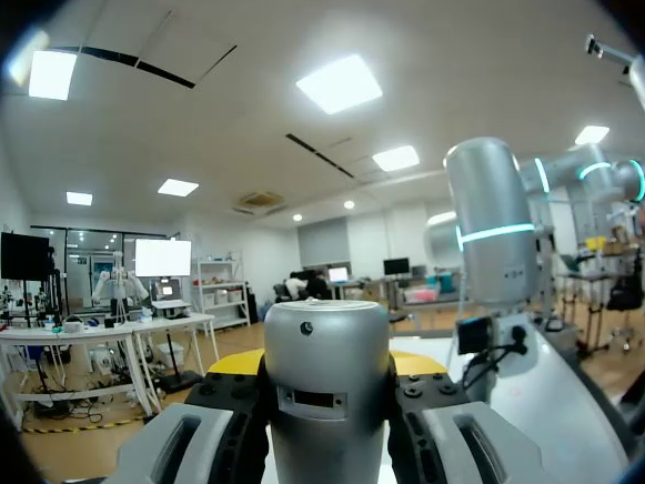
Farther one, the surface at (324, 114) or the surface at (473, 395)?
The surface at (324, 114).

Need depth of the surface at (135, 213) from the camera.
382 centimeters.

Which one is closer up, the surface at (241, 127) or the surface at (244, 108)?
The surface at (244, 108).

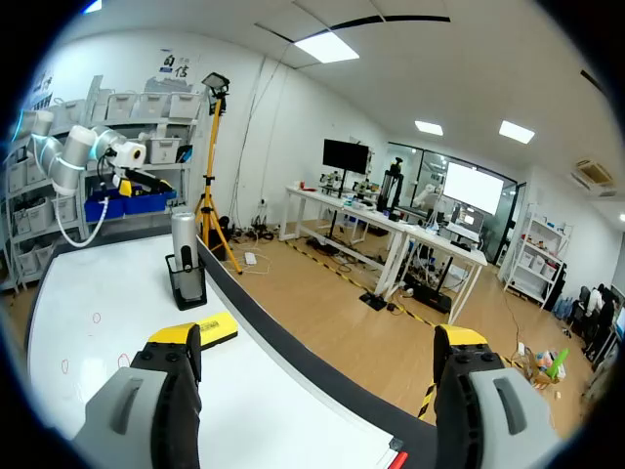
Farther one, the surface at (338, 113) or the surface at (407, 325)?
The surface at (338, 113).

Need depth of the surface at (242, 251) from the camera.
227 centimeters.

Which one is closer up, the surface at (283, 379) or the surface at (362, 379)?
The surface at (283, 379).

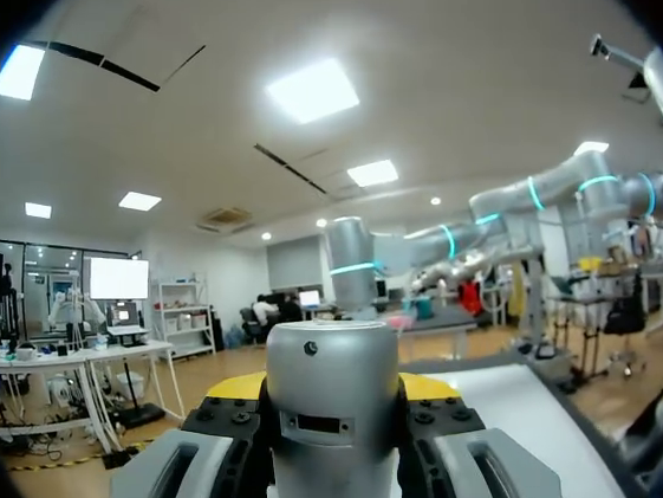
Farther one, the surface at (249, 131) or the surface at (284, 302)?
The surface at (284, 302).

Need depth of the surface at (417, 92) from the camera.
186 centimeters.

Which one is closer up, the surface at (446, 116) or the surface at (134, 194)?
The surface at (446, 116).

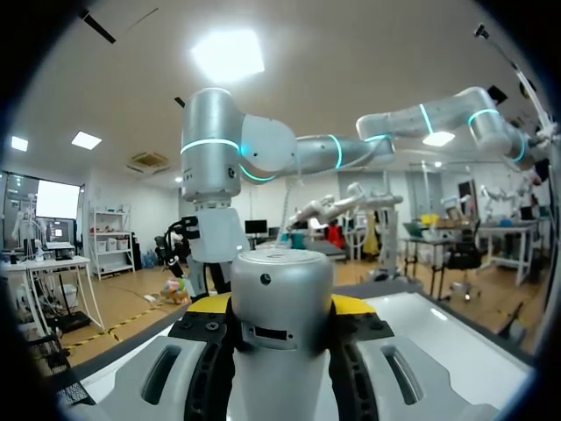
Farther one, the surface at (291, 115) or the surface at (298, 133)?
The surface at (298, 133).

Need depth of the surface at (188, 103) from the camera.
24 centimeters.

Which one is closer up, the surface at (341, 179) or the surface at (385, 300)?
The surface at (385, 300).

